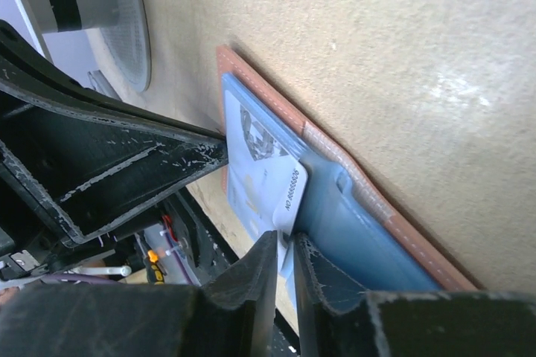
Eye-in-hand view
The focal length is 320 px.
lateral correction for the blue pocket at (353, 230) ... right
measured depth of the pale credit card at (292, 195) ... 13 centimetres
